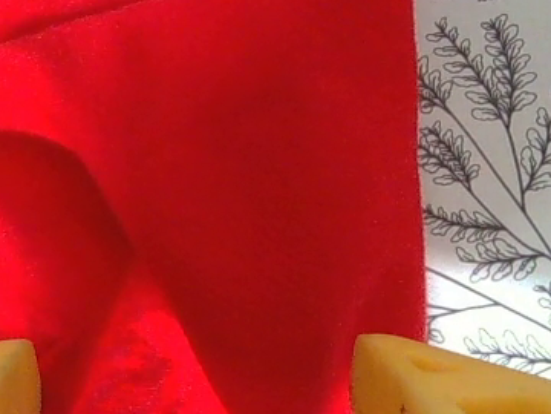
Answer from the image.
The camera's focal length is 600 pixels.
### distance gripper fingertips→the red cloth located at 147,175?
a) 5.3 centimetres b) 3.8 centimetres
b

